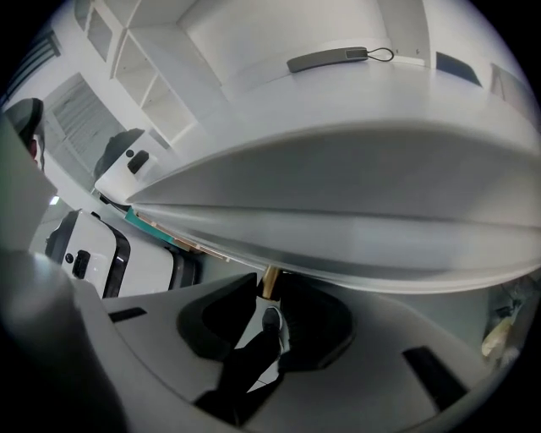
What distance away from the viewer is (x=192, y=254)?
102.1 centimetres

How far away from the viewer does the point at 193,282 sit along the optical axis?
87.6cm

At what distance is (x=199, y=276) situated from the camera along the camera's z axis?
3.127ft

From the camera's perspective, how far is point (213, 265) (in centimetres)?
92.7

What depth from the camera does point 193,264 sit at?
0.938 meters

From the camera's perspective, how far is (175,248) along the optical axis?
96.3 cm

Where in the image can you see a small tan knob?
(268, 282)

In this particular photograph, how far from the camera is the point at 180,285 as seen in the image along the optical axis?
2.542 feet

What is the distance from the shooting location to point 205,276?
0.917 m
